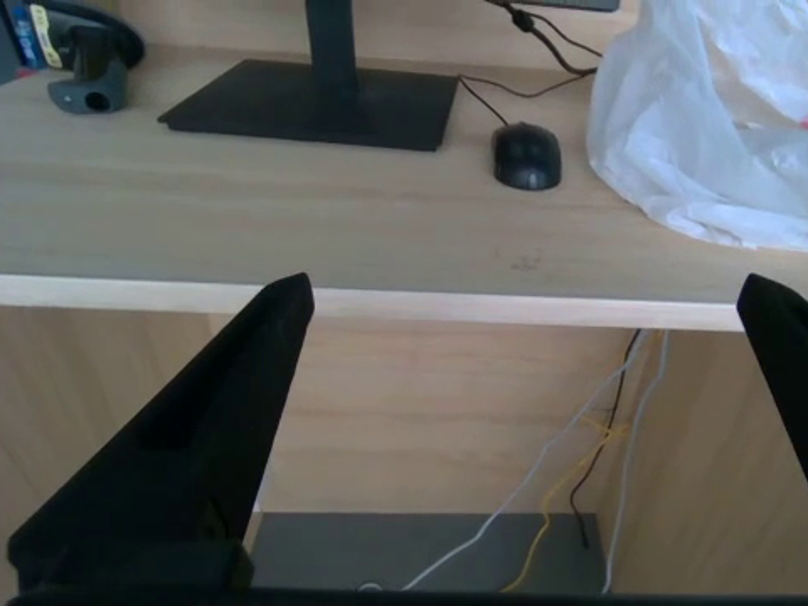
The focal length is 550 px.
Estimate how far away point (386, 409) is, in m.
1.004
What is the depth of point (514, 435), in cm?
105.3
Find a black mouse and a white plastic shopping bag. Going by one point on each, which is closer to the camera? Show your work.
Black mouse: at (526, 143), depth ~ 40.3 cm
White plastic shopping bag: at (765, 154), depth ~ 33.0 cm
Comparison: 33.0 < 40.3
Answer: white plastic shopping bag
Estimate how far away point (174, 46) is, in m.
0.621
